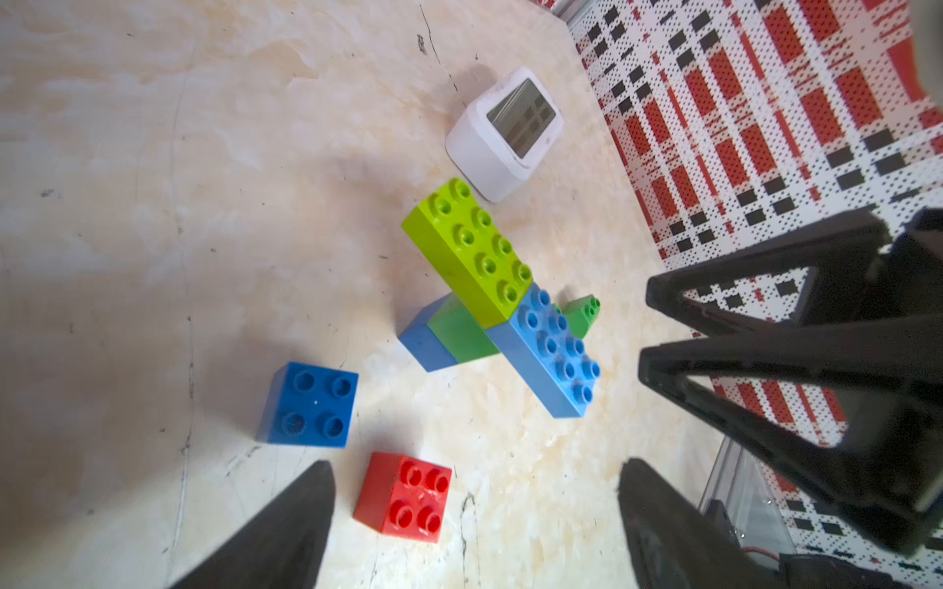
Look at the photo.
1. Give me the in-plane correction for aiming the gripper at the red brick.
Just 4 cm to the left and 7 cm down.
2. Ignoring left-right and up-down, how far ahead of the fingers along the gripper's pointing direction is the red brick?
About 4 cm, forward only.
